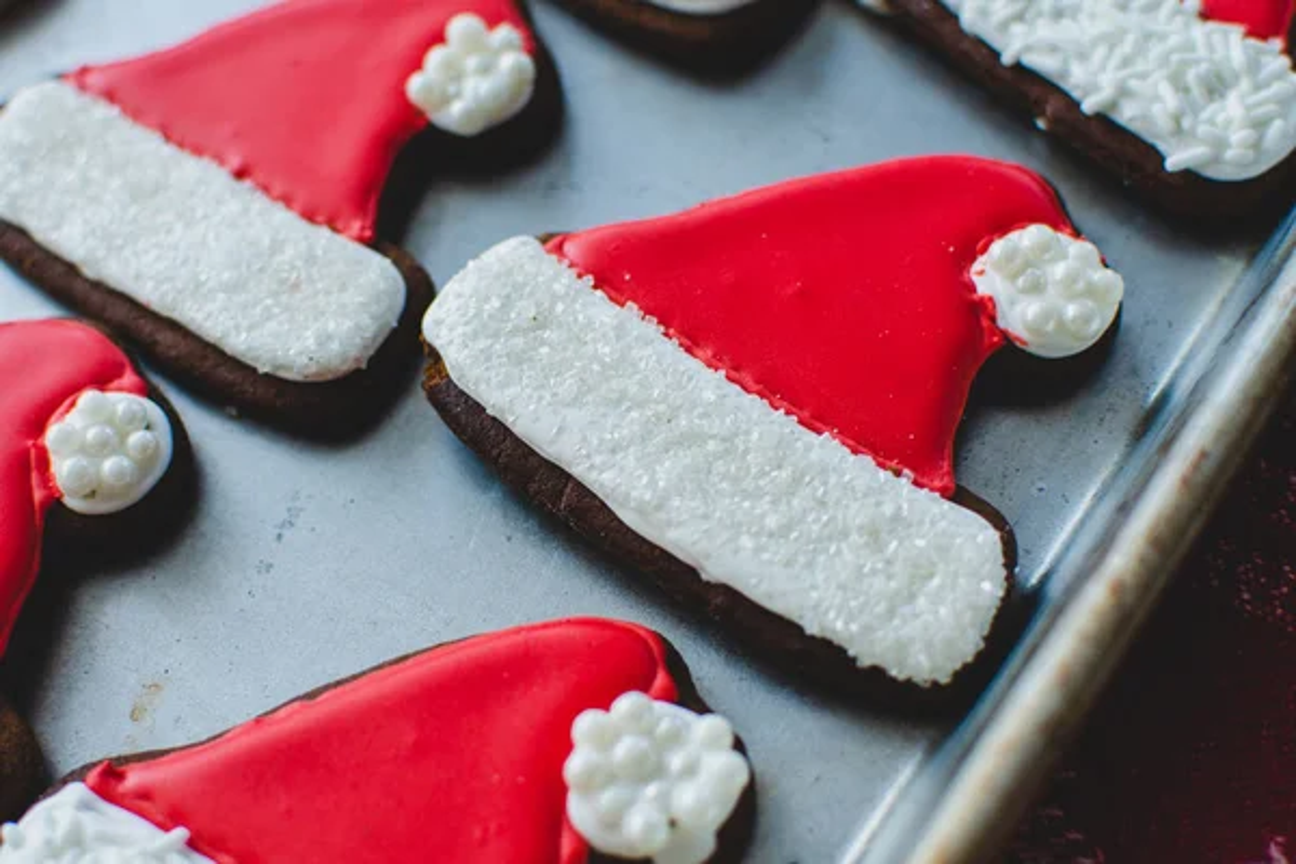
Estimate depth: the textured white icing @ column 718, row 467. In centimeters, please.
25.4 cm
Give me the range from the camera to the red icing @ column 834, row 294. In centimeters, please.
26.4 cm
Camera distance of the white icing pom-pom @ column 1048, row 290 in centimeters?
26.4 cm
